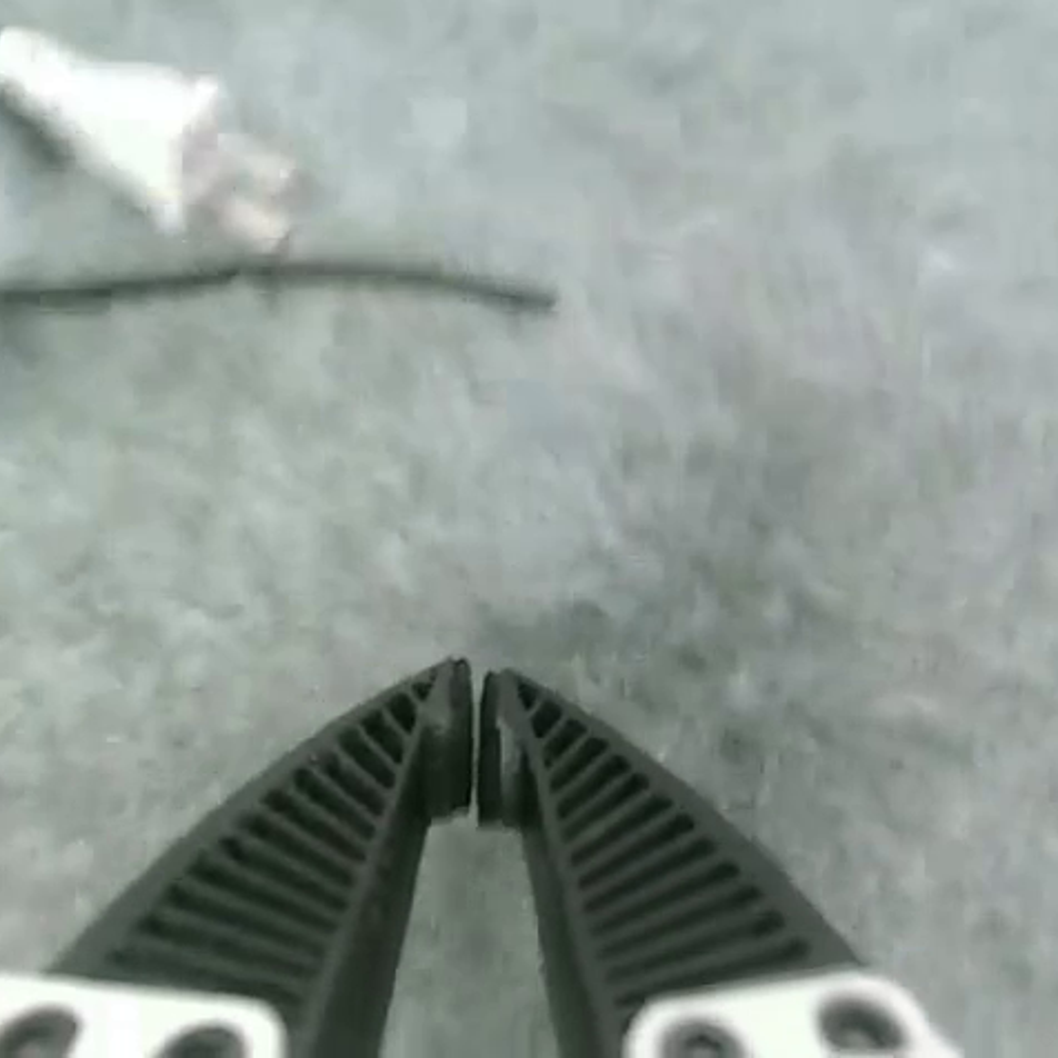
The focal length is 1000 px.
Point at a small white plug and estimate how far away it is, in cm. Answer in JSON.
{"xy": [145, 125], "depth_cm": 16.1}
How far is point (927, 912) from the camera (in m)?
0.169
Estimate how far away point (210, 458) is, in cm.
16.3
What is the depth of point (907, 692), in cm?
18.0
